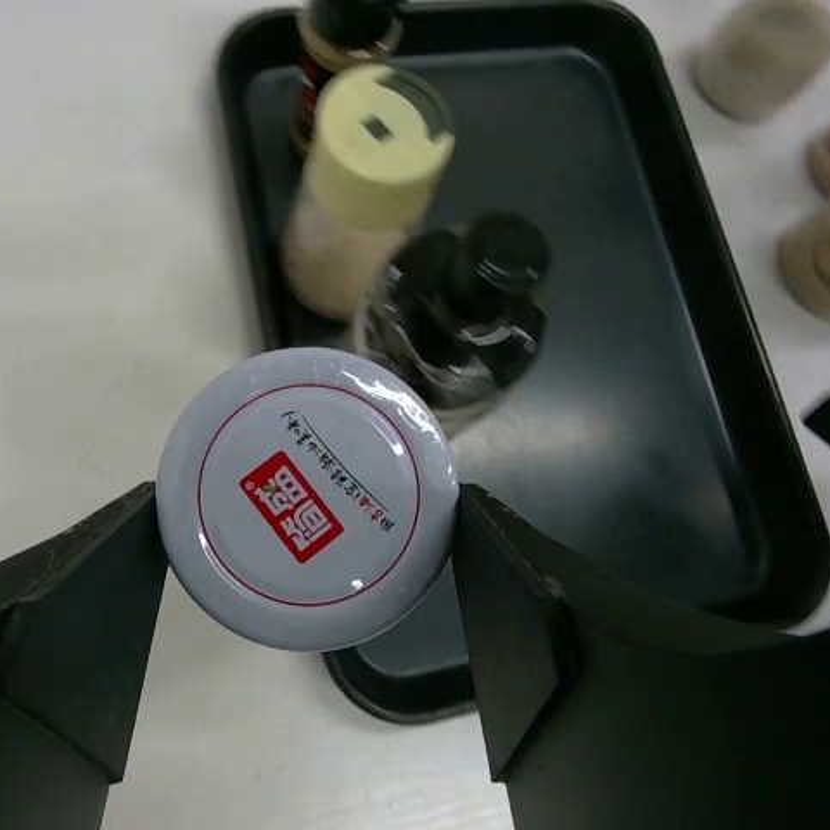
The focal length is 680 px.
Between the yellow-capped bottle at <370, 173> and the brown bottle at <341, 26>, what's the distance (centimeters)? No need to be exact. -> Somewhere around 8 cm.
closest to cam between the silver-capped jar at <306, 498> and the black-capped bottle at <469, 312>? -> Closer: the silver-capped jar
Could a parallel gripper set to 3 cm close around the silver-capped jar at <306, 498>? Answer yes or no. -> no
Which is farther from the spot the photo was taken from, the black tray at <690, 346> or the yellow-capped bottle at <370, 173>? -> I'd go with the black tray.
